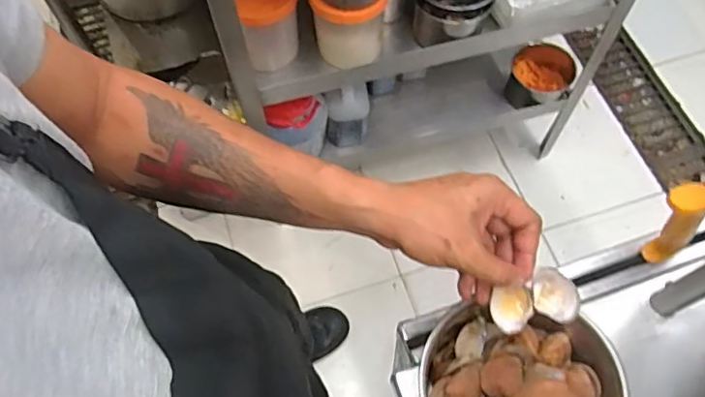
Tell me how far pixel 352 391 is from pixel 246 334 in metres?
1.177

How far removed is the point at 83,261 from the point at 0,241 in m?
0.041

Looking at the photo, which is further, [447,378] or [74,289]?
[447,378]

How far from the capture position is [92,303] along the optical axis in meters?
0.259

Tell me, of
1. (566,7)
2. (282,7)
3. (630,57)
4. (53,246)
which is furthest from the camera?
(630,57)

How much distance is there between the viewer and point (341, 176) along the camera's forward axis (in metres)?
0.400

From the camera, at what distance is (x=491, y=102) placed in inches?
59.10

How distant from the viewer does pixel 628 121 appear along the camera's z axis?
1824 millimetres

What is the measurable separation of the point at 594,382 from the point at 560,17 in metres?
0.880

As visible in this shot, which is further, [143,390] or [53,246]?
[143,390]

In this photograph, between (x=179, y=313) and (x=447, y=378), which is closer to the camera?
(x=179, y=313)

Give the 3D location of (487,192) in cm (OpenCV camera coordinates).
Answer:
(9.9, -0.5, 40.9)

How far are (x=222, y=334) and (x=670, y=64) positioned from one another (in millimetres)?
2180

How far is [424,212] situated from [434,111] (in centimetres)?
114.5

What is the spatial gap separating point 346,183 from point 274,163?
55mm

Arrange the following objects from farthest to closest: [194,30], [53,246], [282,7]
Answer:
[194,30], [282,7], [53,246]

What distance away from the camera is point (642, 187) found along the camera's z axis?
5.550 ft

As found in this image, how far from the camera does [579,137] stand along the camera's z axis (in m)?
1.737

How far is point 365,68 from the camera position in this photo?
1.074 m

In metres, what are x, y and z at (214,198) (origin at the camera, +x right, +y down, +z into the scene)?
(-0.104, 0.000, 0.421)

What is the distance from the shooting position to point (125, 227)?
269mm

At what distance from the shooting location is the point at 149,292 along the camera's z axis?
27.7cm

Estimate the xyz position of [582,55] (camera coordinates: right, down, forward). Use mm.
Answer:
(796, -495, 1937)
